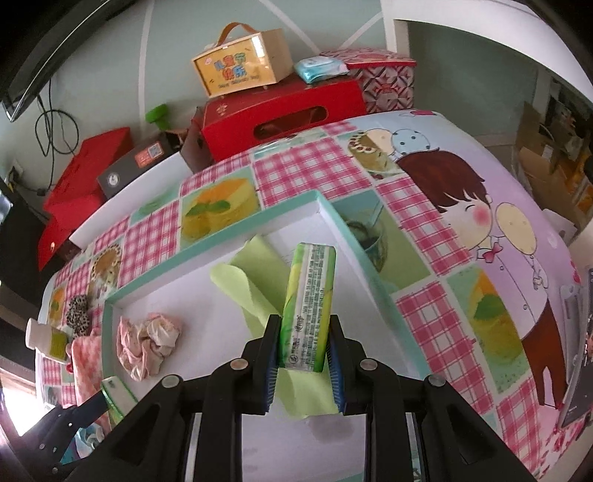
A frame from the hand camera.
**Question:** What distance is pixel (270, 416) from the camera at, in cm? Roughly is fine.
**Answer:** The camera is 14 centimetres from pixel (270, 416).

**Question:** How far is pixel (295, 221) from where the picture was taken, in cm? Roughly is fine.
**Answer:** It's about 23 centimetres away.

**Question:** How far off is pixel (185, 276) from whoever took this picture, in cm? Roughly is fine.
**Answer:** Somewhere near 22 centimetres.

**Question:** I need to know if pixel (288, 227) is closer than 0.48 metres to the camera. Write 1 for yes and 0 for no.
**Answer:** 1

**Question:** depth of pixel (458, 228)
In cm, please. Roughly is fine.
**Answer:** Estimated at 18 centimetres.

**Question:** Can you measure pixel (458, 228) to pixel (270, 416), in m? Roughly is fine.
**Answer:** My estimate is 0.24 metres.

